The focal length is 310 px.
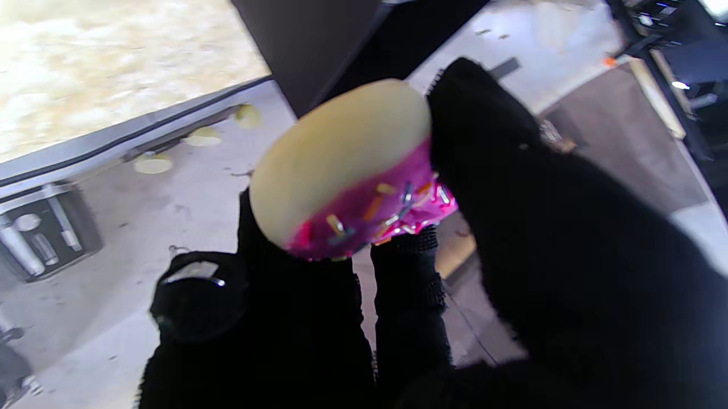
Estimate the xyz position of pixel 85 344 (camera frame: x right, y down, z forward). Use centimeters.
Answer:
(-31.7, 17.0, 36.7)

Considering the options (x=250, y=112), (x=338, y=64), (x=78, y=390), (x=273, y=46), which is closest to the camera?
(x=338, y=64)

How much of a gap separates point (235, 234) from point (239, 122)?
0.616 feet

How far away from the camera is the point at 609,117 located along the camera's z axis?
856 mm

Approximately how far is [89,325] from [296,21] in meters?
0.423

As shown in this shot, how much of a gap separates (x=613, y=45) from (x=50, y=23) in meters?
1.151

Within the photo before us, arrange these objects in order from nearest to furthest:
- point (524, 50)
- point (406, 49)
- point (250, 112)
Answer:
1. point (406, 49)
2. point (250, 112)
3. point (524, 50)

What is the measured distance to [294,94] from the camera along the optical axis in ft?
0.843

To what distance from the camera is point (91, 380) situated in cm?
36.0

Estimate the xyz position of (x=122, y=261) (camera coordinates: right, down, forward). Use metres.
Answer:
(-0.295, 0.075, 0.399)

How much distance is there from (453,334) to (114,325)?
479 millimetres

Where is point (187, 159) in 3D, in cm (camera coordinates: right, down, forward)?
(-24.5, -6.5, 46.6)

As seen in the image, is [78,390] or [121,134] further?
[121,134]

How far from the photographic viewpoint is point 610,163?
0.846 metres

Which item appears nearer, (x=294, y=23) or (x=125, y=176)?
(x=294, y=23)

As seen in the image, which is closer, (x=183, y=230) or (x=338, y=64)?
(x=338, y=64)

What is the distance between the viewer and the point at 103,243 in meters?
0.401

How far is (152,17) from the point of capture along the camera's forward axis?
0.274 meters

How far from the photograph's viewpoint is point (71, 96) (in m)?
0.309

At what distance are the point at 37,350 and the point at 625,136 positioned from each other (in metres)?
1.285

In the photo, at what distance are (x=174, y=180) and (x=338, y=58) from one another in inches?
14.22

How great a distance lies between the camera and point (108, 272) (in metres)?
0.393

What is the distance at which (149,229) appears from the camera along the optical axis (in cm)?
41.8
